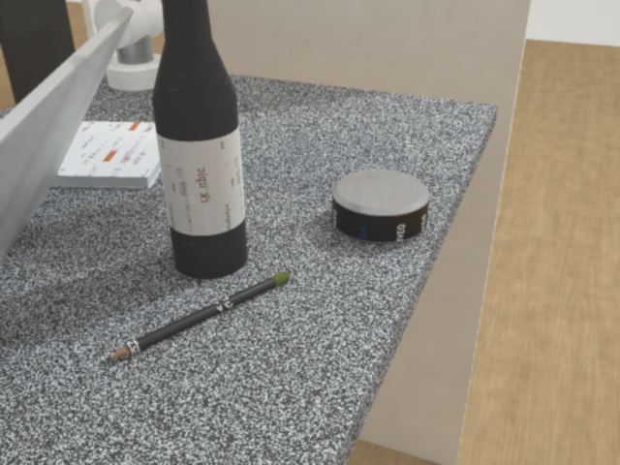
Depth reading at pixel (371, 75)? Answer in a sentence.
It's roughly 1.035 meters from the lens.
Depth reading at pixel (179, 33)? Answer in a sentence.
It's roughly 0.415 meters from the lens.
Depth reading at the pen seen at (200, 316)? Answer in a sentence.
It's roughly 0.445 meters from the lens.
